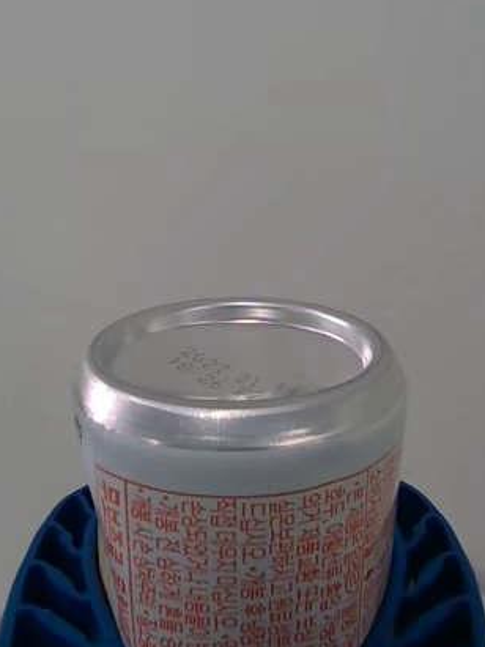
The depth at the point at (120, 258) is 0.243 metres.
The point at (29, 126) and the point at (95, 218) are 0.045 metres apart.
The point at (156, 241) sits 0.233 metres from the camera.
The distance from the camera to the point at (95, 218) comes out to 0.241 metres.
